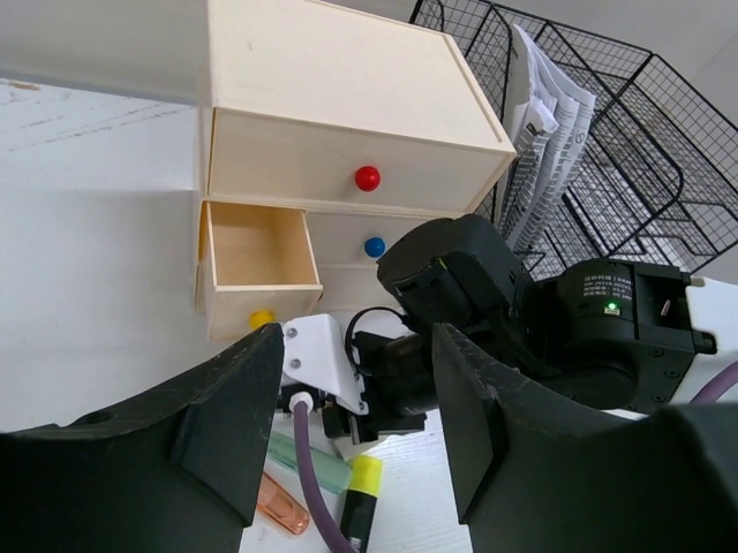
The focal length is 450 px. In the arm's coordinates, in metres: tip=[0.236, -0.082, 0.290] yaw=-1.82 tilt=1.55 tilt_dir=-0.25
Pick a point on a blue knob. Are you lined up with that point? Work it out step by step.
Blue knob: pixel (370, 248)
Where the gripper would land if it went straight down: (246, 508)
Error right in the picture: about 0.063 m
Error up in the picture: about 0.198 m
Picture right, in the arm's axes = (cos(yaw), sin(yaw)) = (cos(-1.82), sin(-1.82)) = (-0.247, -0.969)
Picture up, in the arm's axes = (-sin(yaw), cos(yaw)) = (0.969, -0.247)
Move = error right * picture right + error up * picture up = 0.063 * (-0.247, -0.969) + 0.198 * (0.969, -0.247) = (0.176, -0.110) m
Target = tip + move = (0.236, -0.082) + (0.176, -0.110) = (0.412, -0.192) m
Length of the move = sqrt(0.176^2 + (-0.110)^2) = 0.208 m
Lined up (within 0.02 m)? 0.208 >= 0.02, so no
